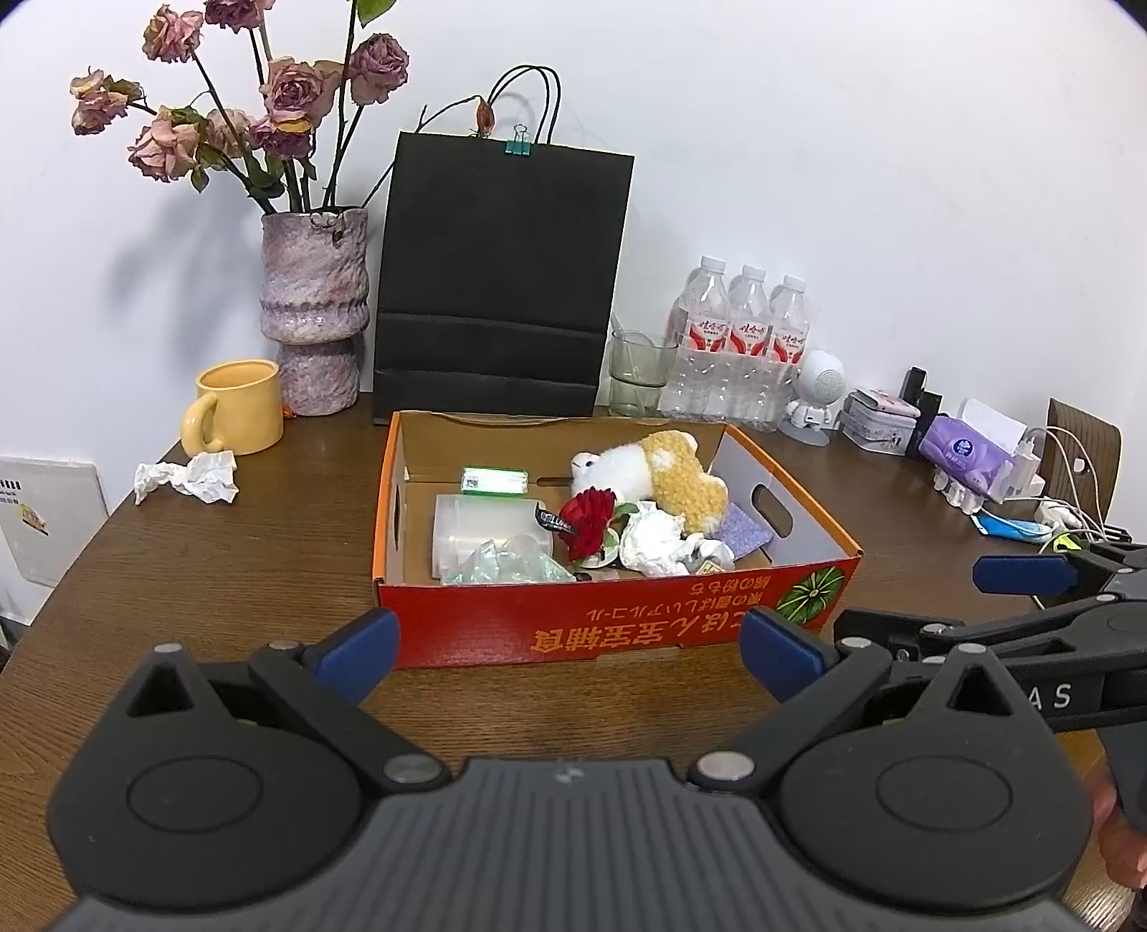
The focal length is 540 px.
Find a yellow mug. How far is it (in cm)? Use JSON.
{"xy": [237, 416], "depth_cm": 45.9}
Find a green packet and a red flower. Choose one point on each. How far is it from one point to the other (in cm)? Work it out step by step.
Green packet: pixel (495, 479), depth ≈ 39.6 cm
Red flower: pixel (588, 520), depth ≈ 38.5 cm
Offset across the image ≈ 7.5 cm
Depth offset = 39.6 − 38.5 = 1.1 cm
Straight-line distance = √(offset across the image² + depth offset²) = √(7.5² + 1.1²) = 7.6 cm
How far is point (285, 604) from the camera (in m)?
0.323
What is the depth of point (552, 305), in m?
0.551
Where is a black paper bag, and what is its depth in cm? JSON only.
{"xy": [502, 287], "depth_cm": 53.6}
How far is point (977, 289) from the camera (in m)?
0.700
